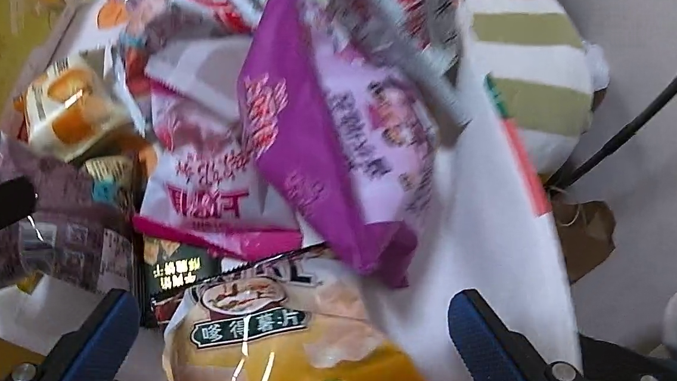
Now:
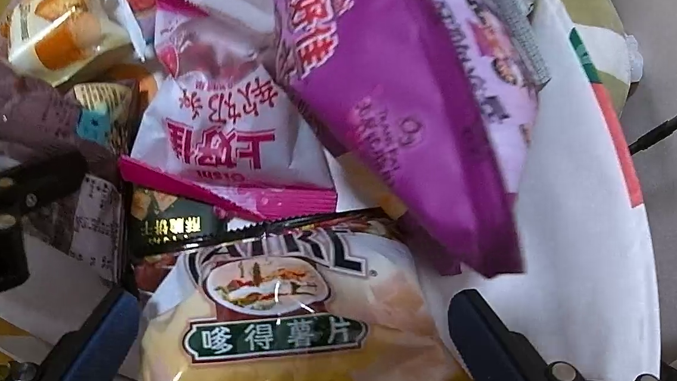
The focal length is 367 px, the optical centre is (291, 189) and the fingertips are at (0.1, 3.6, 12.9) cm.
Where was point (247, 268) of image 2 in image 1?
[229, 287]
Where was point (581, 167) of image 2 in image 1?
[498, 187]
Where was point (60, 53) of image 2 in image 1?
[73, 130]
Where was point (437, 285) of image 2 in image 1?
[386, 294]
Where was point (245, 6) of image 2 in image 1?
[218, 96]
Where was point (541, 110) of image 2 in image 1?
[465, 146]
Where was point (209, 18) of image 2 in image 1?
[193, 102]
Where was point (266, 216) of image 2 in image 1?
[247, 256]
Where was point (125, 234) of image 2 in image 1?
[139, 274]
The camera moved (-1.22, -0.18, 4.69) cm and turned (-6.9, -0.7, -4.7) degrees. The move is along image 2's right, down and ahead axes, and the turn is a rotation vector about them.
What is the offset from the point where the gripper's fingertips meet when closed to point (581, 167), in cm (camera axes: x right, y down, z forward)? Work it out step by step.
Same point in image 1: (498, 187)
Lens distortion: too large to triangulate
Estimated depth: about 11.2 cm
Right of the camera: about 11.6 cm
Down from the camera: about -0.9 cm
From the fingertips = (right, down, depth) - fingertips = (11.6, -0.9, 11.2) - (0.1, 3.6, 12.9) = (11.5, -4.5, -1.7) cm
Would the fingertips close on that exact spot? no
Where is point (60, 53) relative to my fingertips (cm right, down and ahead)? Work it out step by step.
Same point in image 1: (73, 130)
Lens distortion: too large to triangulate
Estimated depth: about 17.1 cm
Right of the camera: about -13.4 cm
Down from the camera: about -7.9 cm
From the fingertips = (right, down, depth) - fingertips = (-13.4, -7.9, 17.1) - (0.1, 3.6, 12.9) = (-13.5, -11.5, 4.2) cm
Would the fingertips close on that exact spot? no
